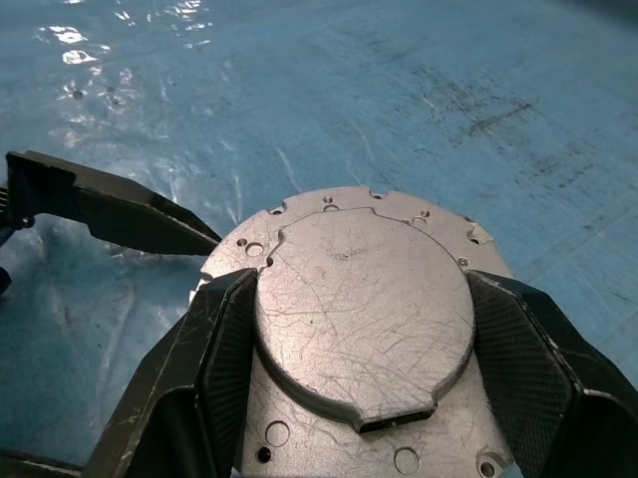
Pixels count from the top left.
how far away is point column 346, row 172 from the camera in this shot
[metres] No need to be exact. 0.20 m
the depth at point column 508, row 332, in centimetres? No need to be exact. 8 cm
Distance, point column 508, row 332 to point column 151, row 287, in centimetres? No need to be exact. 13 cm
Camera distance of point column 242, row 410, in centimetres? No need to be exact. 8 cm
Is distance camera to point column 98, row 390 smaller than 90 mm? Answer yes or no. no
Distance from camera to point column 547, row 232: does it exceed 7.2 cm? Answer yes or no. yes
